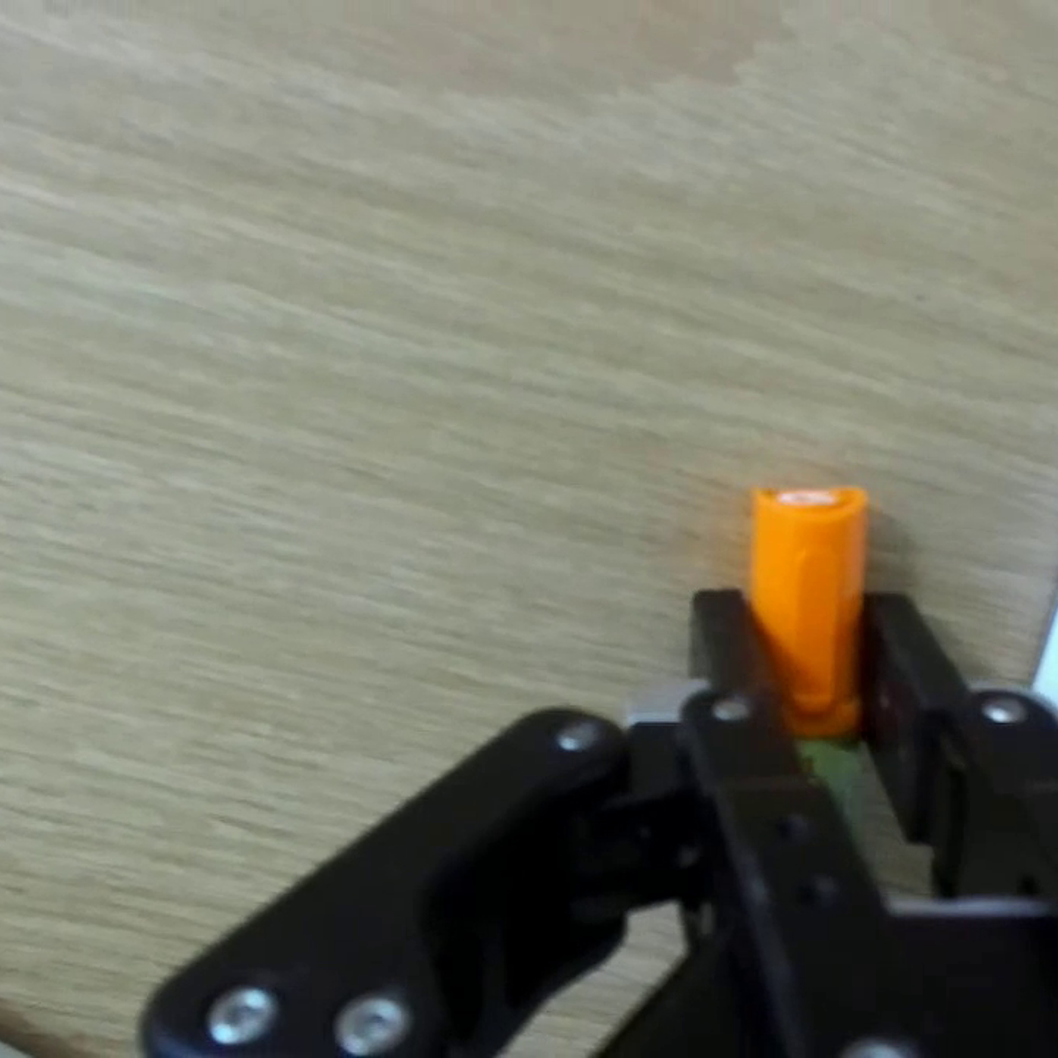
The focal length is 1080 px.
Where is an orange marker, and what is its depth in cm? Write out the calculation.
Position in the image: (810, 519)
Edges: (752, 610), (859, 614)
Size in pixels = √((859 − 752)² + (614 − 610)²) = 107 px
Real size ≈ 1.6 cm
Distance from the camera = focal length × real size / size in pixels = 1080 × 1.6 / 107 = 16.1 cm
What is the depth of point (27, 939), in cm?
17.2
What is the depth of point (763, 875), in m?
0.09
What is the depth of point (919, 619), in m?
0.16
